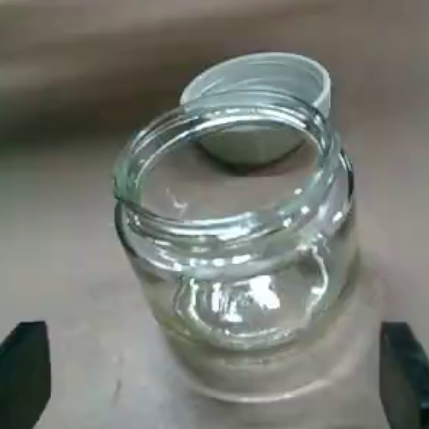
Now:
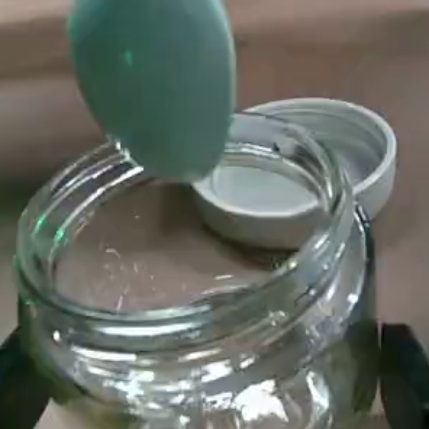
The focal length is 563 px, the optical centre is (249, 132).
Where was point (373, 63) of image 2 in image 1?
[328, 23]
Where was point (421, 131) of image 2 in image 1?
[357, 76]
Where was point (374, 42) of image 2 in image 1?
[331, 6]
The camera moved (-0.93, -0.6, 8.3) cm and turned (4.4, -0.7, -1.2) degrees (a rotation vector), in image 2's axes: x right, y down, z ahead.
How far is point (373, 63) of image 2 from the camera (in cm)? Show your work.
Match in image 1: (328, 23)
Lens distortion: small
Corrected for the turn = (328, 23) rotated by (-4.4, 0.7, 1.2) degrees = (336, 69)
Disparity in x = 336 - 373 = -37 px
Pixels from centre = 336 - 249 = 87 px
Depth = (focal length * move right - pixels from centre * move ahead) / disparity = (563 * (-0.93) - 87 * 8.3) / (-37) = (-523.59 - 722.1) / (-37) = -1245.69 / (-37) = 33.7 cm
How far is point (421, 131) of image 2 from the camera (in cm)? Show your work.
Match in image 1: (357, 76)
Lens distortion: small
Corrected for the turn = (357, 76) rotated by (-4.4, 0.7, 1.2) degrees = (364, 122)
Disparity in x = 364 - 421 = -57 px
Pixels from centre = 364 - 249 = 115 px
Depth = (focal length * move right - pixels from centre * move ahead) / disparity = (563 * (-0.93) - 115 * 8.3) / (-57) = (-523.59 - 954.5) / (-57) = -1478.09 / (-57) = 25.9 cm
